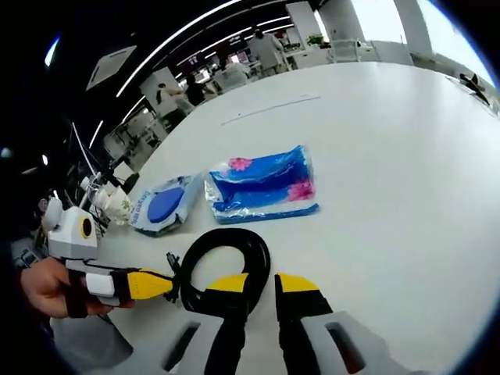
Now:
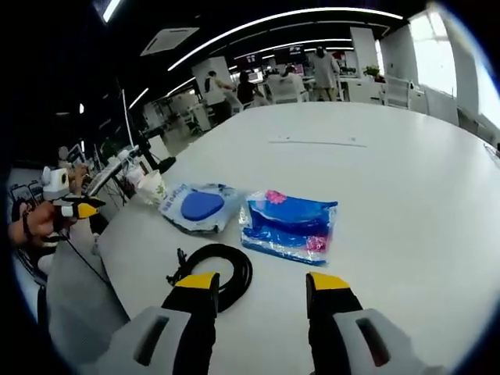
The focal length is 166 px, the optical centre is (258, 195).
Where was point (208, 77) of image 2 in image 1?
[159, 89]
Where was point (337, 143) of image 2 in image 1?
[290, 101]
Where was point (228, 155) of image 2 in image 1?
[185, 150]
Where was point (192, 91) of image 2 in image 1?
[145, 110]
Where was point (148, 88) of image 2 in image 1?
[102, 120]
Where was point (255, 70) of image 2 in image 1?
[201, 71]
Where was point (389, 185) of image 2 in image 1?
[356, 119]
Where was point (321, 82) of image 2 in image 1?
[266, 62]
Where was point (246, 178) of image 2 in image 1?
[204, 162]
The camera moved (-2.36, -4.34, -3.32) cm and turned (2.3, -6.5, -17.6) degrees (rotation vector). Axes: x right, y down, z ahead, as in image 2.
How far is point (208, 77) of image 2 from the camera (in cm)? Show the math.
Match in image 1: (159, 89)
Lens distortion: too large to triangulate
Depth by eye ≈ 257.2 cm
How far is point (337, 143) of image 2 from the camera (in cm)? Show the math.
Match in image 1: (290, 101)
Lens distortion: too large to triangulate
Depth by eye ≈ 40.1 cm
